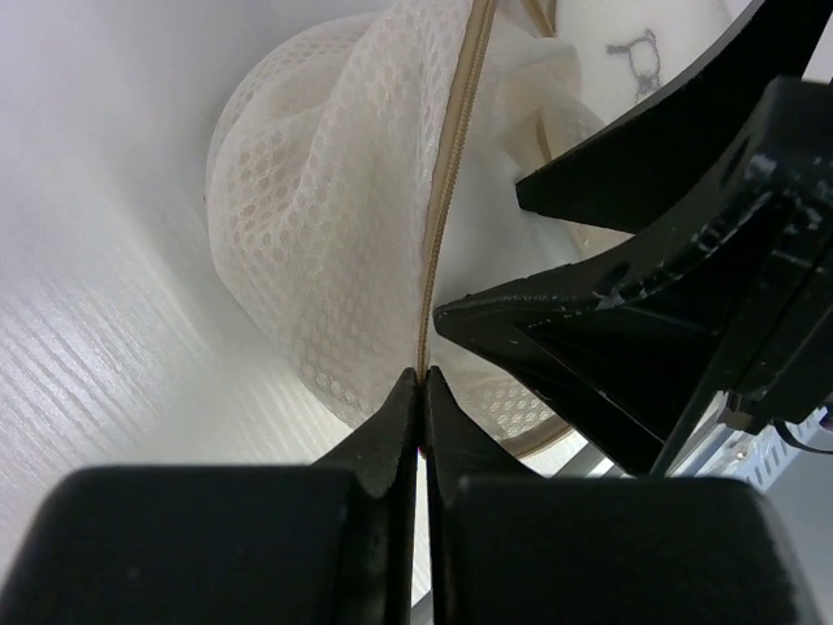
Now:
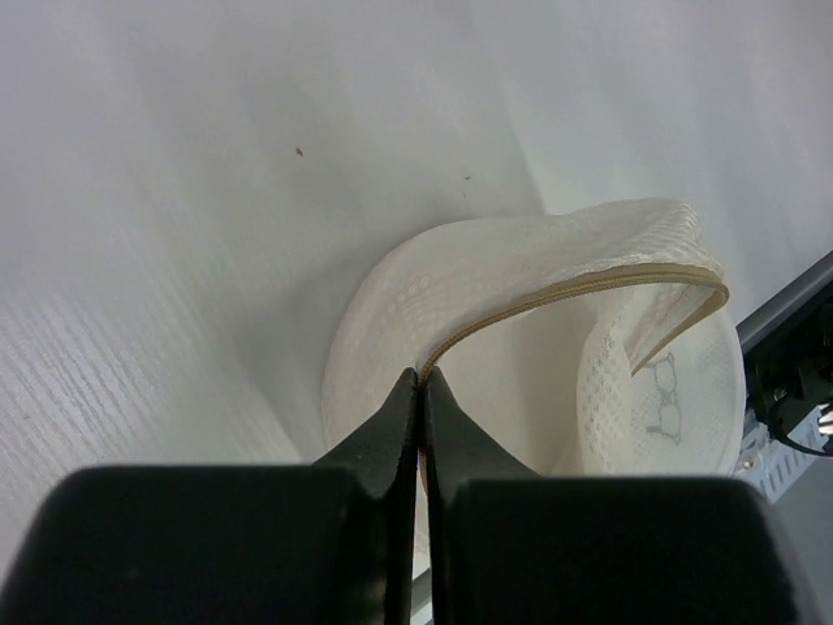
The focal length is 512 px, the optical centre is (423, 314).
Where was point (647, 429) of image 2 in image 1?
hidden
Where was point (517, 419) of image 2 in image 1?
hidden
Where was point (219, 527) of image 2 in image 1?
on the gripper
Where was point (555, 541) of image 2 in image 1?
on the gripper
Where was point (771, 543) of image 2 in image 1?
on the gripper
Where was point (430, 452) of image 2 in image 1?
on the gripper
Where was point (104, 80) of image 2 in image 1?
out of view
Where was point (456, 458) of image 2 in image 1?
on the gripper
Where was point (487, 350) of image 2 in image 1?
hidden
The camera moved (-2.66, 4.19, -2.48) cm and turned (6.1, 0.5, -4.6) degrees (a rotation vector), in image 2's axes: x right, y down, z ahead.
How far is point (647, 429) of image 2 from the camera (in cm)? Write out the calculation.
Match in image 1: hidden, so can't triangulate
Depth ≈ 30.0 cm
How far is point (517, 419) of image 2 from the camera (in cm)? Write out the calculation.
Match in image 1: hidden, so can't triangulate
Depth ≈ 26.7 cm
